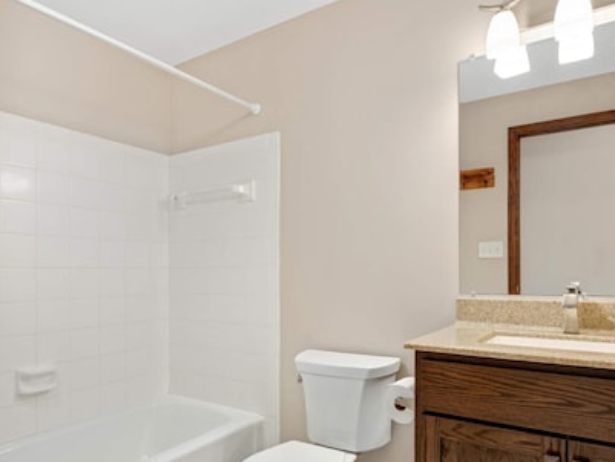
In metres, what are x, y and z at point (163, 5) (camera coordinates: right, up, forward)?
(-0.67, 1.04, 2.23)

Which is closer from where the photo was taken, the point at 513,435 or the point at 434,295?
the point at 513,435

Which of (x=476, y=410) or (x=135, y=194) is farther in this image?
(x=135, y=194)

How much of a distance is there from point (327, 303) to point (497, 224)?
32.3 inches

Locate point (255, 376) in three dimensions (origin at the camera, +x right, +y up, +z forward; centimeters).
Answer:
(-27, -76, 231)

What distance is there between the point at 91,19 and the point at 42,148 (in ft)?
2.26

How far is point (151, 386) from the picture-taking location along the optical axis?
2565 millimetres

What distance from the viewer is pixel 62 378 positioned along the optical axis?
7.09ft

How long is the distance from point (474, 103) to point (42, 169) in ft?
6.38

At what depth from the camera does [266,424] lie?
7.35 feet

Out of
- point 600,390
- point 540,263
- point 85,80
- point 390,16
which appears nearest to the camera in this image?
point 600,390

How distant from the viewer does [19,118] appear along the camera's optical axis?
6.98 feet

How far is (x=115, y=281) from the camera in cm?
245

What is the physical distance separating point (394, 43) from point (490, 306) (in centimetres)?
118

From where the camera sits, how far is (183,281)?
2.63 m

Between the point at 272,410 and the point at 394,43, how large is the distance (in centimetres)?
180

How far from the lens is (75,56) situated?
241 cm

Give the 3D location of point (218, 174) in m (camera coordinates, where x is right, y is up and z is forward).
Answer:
(-0.49, 0.30, 2.55)

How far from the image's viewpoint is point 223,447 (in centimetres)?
202

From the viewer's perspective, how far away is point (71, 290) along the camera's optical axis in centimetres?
225

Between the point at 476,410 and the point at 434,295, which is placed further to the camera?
the point at 434,295

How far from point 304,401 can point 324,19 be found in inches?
71.4

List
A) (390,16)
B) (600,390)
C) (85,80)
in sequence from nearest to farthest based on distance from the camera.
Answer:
(600,390) < (390,16) < (85,80)
